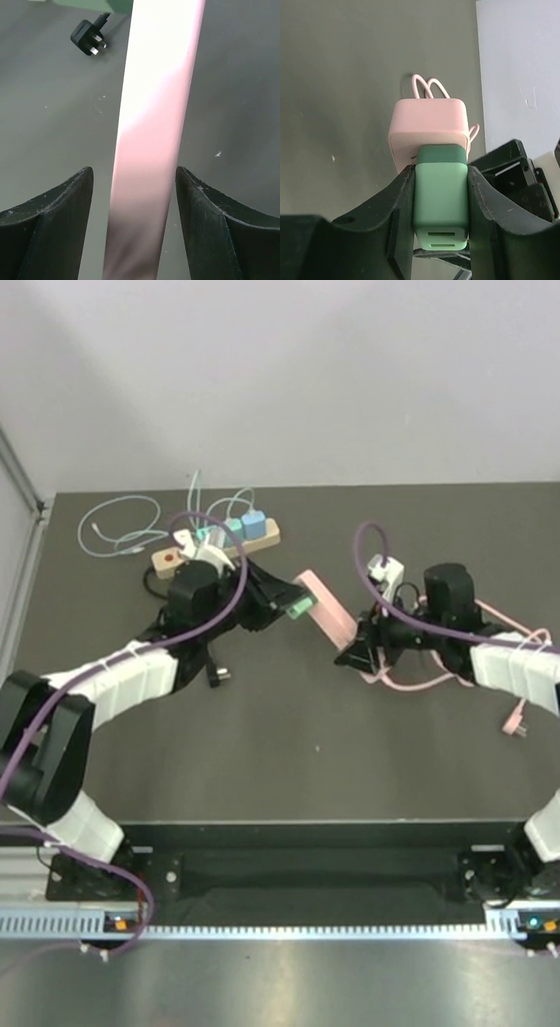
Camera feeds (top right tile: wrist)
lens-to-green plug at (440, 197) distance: 12.3 centimeters
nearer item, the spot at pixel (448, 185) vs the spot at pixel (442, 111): the spot at pixel (448, 185)
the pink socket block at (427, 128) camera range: 13.8 centimeters
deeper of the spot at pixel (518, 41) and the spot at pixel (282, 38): the spot at pixel (518, 41)
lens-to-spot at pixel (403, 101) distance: 15.4 centimeters
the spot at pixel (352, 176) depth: 31.3 centimeters
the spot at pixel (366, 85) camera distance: 33.5 centimeters
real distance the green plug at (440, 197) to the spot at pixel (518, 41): 70.0 centimeters
